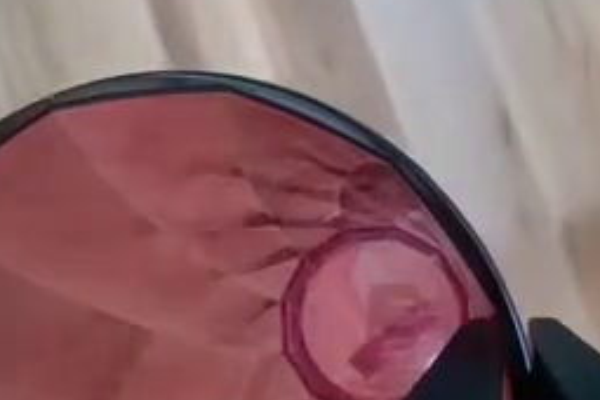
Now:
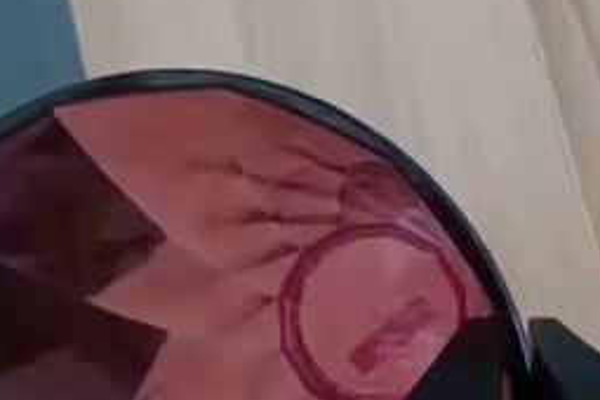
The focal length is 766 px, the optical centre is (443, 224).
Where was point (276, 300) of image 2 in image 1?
moved
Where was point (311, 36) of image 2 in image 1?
out of view
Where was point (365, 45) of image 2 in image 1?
out of view
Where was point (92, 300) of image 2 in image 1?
moved
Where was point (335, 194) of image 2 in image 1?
moved
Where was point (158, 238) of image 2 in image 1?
moved
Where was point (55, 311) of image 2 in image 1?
moved
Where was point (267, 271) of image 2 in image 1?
moved
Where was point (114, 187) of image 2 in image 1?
moved
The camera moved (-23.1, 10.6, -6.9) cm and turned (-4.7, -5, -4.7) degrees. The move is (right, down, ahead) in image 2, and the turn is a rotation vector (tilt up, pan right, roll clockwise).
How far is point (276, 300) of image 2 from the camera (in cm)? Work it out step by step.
In image 1: it moved, so can't triangulate
Depth ≈ 13.3 cm
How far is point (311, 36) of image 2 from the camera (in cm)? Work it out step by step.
In image 1: out of view, so can't triangulate
Depth ≈ 30.7 cm
